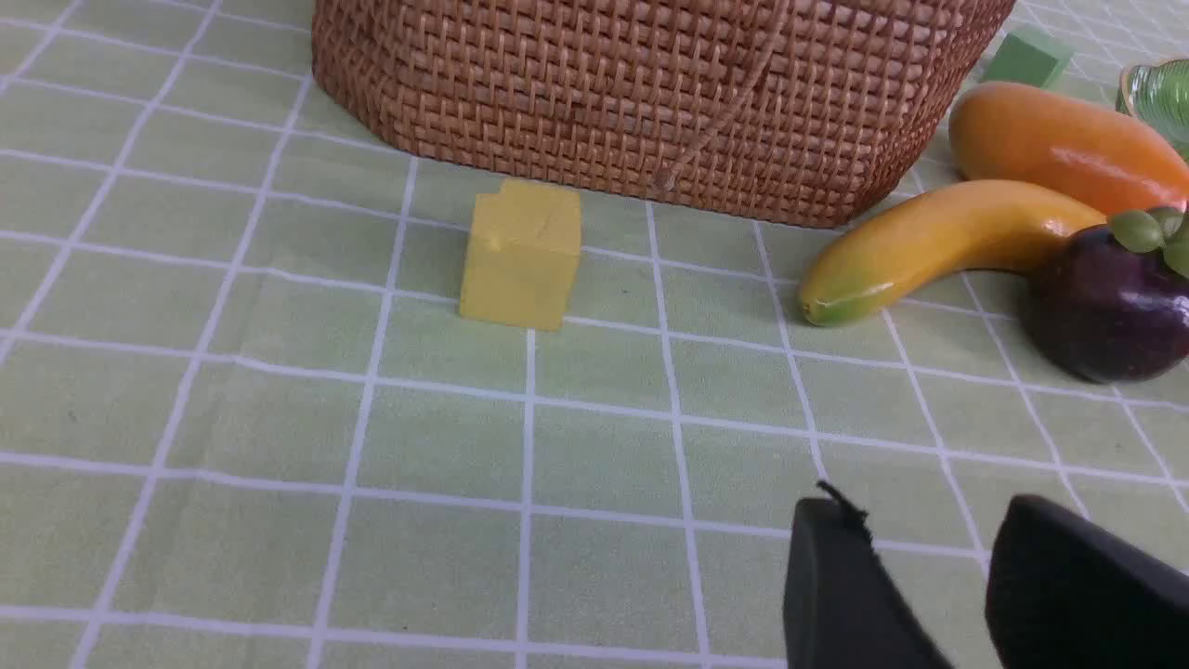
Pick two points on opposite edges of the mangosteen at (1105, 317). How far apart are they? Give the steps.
True span ≈ 6.1 cm
Endpoints: (1105, 224), (1105, 383)
Span in pixels = 383 - 224 = 159 px
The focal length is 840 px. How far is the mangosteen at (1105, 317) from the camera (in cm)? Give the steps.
Depth = focal length · true span / span in pixels = 840 · 6.1 / 159 = 32.2 cm
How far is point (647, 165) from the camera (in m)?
0.331
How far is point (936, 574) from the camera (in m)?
0.263
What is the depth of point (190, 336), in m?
0.243
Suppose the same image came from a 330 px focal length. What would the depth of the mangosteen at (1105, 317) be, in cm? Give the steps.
Depth = focal length · true span / span in pixels = 330 · 6.1 / 159 = 12.7 cm
